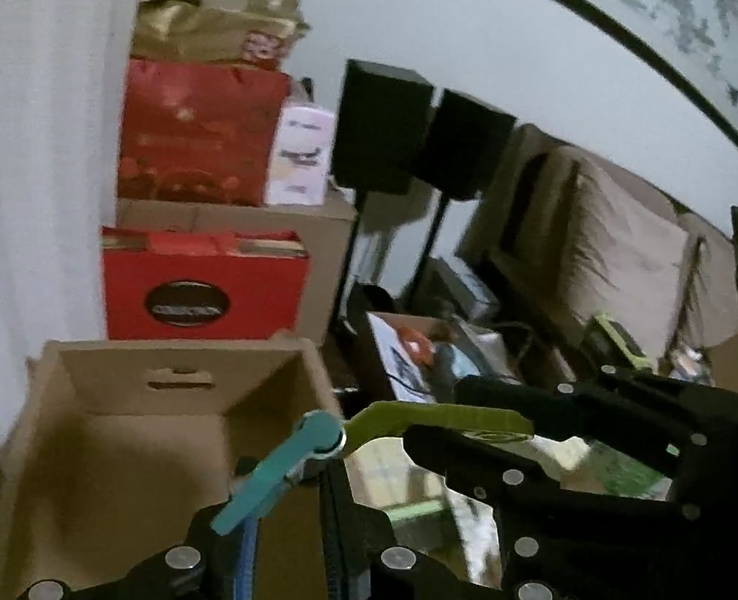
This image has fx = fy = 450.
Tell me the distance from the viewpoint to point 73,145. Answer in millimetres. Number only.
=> 308
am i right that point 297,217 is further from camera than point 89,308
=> yes
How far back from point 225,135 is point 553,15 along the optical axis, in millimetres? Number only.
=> 374
